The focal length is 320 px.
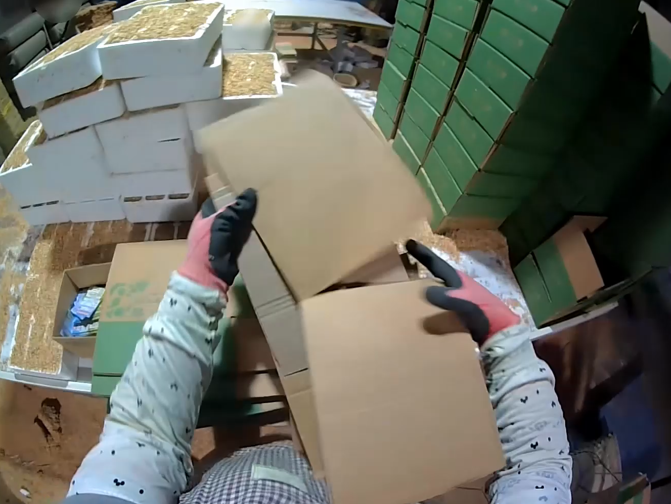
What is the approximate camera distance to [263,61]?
61.1 cm

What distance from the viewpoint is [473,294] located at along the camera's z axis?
0.33m

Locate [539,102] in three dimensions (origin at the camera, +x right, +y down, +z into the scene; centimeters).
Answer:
(43.9, -31.7, 50.9)

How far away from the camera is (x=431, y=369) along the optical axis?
11.83 inches

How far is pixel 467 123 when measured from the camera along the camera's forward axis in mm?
693

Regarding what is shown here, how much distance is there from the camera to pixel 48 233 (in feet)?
1.95

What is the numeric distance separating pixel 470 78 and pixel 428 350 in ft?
2.15

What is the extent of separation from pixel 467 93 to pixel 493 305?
0.58m

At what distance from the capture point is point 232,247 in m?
0.34

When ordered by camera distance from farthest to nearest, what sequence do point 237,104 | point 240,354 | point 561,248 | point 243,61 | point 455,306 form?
point 561,248
point 243,61
point 237,104
point 240,354
point 455,306

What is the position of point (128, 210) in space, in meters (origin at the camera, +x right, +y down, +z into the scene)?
(-0.496, -0.107, 0.640)

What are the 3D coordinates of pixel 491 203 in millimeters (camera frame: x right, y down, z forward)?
(438, -138, 798)

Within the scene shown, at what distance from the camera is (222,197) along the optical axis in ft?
1.18

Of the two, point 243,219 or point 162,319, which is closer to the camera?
point 162,319

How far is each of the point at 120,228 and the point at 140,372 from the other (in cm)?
52.3

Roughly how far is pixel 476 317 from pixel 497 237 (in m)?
0.71

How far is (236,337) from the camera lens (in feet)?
1.54

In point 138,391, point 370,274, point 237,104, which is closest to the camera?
point 138,391

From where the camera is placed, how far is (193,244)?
317mm

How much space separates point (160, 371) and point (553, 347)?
91.51 inches

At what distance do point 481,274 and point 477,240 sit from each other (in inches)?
4.69

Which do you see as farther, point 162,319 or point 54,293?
point 54,293

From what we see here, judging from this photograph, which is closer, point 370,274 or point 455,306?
point 455,306
